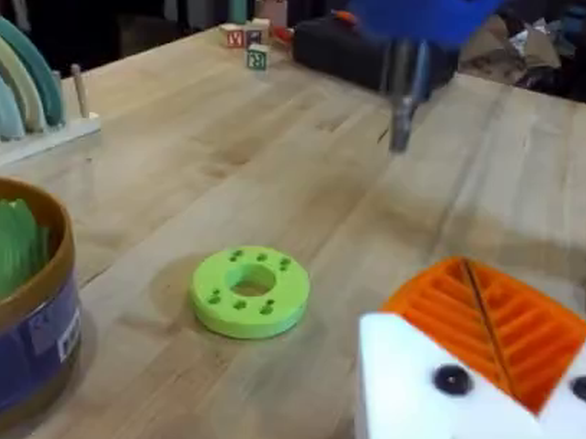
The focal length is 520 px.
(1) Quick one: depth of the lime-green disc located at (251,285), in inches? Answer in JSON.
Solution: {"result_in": 16.3}
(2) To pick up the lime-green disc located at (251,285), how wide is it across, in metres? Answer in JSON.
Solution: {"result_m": 0.085}
